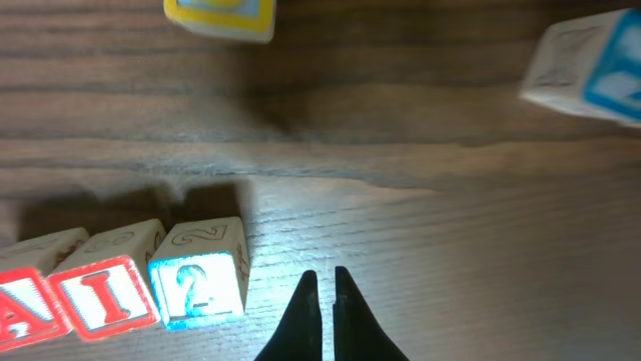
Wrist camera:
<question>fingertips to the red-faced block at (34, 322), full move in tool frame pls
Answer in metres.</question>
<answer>left: 0.099, down: 0.022 and forward: 0.010</answer>
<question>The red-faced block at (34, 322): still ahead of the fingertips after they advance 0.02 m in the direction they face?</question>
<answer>No.</answer>
